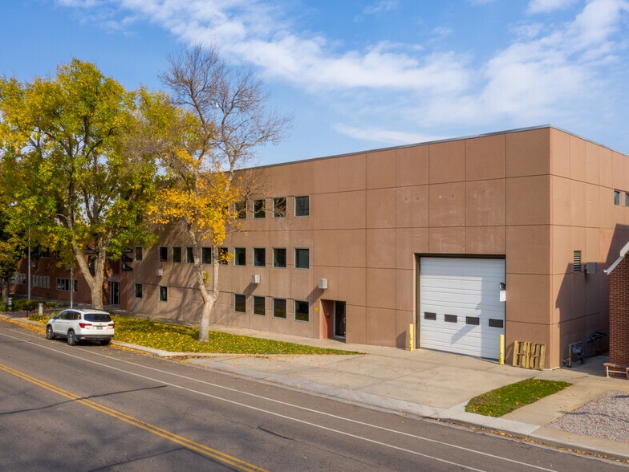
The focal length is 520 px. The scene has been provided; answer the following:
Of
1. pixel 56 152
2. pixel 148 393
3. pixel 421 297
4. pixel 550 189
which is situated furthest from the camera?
pixel 56 152

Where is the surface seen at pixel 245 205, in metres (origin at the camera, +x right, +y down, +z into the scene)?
(-4.42, -1.92, 33.28)

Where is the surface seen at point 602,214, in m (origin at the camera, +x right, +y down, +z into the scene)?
(13.42, -0.99, 24.29)

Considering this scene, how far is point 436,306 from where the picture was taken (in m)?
24.5

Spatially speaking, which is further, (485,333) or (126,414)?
(485,333)

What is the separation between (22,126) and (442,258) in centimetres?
2598

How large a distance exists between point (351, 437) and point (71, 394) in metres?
8.87

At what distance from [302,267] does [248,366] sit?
9.58 metres

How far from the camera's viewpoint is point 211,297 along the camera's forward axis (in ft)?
90.7

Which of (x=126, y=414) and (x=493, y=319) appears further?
(x=493, y=319)

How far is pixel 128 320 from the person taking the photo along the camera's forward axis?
3632cm

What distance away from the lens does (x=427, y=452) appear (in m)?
11.5

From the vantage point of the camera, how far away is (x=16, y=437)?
11.6 meters

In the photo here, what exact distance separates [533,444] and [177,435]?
8.36 m

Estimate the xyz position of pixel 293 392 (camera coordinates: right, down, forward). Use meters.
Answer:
(-0.70, 5.15, 17.16)

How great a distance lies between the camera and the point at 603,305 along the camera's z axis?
79.3ft

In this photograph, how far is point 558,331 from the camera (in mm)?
20945

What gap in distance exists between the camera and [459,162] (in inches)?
911

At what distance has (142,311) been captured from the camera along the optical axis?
42168 mm

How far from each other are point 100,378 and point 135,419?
5879 mm

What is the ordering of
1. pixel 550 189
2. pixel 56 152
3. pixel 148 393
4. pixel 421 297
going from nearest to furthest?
pixel 148 393
pixel 550 189
pixel 421 297
pixel 56 152

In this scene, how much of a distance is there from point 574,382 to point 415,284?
838cm
